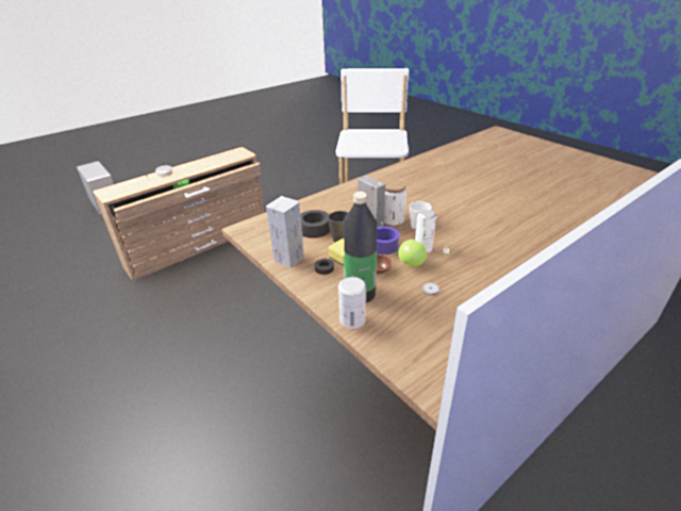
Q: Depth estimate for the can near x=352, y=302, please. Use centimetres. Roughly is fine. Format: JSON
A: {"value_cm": 107}
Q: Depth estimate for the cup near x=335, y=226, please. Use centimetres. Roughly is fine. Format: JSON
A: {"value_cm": 140}
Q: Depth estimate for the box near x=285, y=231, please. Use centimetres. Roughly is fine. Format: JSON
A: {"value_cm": 127}
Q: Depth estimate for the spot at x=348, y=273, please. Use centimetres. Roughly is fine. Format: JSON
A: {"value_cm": 116}
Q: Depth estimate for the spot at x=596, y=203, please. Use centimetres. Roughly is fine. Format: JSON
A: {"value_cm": 162}
